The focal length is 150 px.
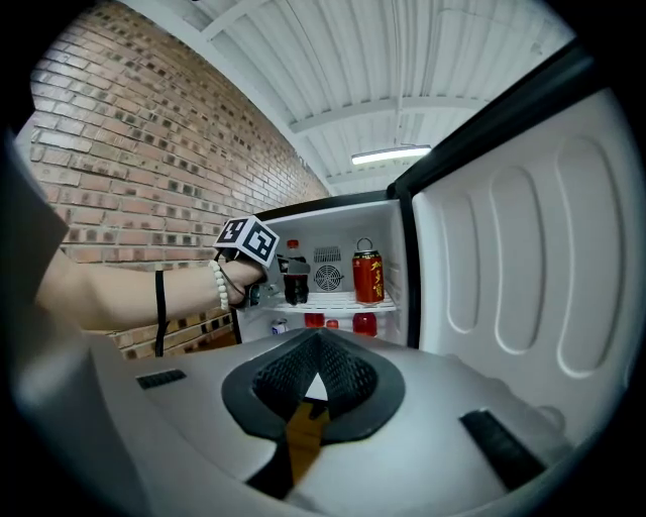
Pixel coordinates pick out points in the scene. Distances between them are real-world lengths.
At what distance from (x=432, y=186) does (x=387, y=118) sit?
2168mm

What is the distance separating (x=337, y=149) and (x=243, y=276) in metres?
2.56

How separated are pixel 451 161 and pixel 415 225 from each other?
0.274 feet

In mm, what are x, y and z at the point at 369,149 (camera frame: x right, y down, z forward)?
(740, -1686, 2096)

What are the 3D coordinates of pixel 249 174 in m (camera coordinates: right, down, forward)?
(-0.507, -0.560, 0.918)

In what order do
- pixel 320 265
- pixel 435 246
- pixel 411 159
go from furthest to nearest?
pixel 411 159 → pixel 320 265 → pixel 435 246

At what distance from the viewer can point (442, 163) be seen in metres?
0.12

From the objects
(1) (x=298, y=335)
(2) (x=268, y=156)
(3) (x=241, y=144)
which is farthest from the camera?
(2) (x=268, y=156)

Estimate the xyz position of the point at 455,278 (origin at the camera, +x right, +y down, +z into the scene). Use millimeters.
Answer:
(139, 24, 130)

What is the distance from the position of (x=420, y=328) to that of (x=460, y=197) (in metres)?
0.16

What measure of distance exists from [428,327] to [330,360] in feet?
0.46

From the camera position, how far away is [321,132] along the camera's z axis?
1.73 m

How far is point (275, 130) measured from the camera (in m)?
1.16

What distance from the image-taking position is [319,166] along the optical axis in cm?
236.9

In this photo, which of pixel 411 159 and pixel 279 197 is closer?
pixel 279 197

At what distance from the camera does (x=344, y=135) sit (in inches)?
70.78

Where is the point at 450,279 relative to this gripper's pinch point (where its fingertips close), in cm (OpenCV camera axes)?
(14.5, -2.7, 3.0)

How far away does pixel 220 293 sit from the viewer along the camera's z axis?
0.20 meters

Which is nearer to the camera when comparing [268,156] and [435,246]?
[435,246]

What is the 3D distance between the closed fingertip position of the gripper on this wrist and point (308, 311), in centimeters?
23.3

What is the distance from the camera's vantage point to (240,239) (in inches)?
8.31

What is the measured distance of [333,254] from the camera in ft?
1.57

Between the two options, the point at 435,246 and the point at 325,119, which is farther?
the point at 325,119

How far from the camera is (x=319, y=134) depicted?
1.77 meters

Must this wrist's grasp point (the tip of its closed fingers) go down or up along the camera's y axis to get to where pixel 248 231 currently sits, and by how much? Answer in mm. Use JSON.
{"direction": "up", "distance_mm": 90}

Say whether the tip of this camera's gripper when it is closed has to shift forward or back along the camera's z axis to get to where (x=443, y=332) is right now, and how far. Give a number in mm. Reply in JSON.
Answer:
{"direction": "forward", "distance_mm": 33}

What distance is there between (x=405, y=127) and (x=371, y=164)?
1019 millimetres
